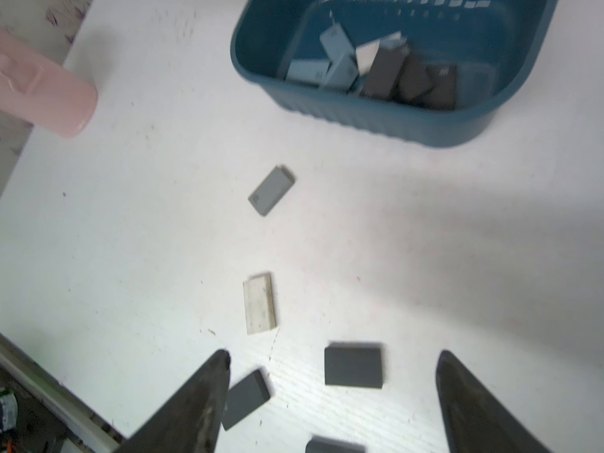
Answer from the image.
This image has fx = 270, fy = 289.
If the dark block @ x=440, y=98 were pushed directly away from the centre of the photo, which way would it move in the image, left or right?

right

Suppose a bug flipped the camera feed horizontally. Would the grey eraser @ x=276, y=184 then show up to the right or left of the black eraser @ x=379, y=87?

right

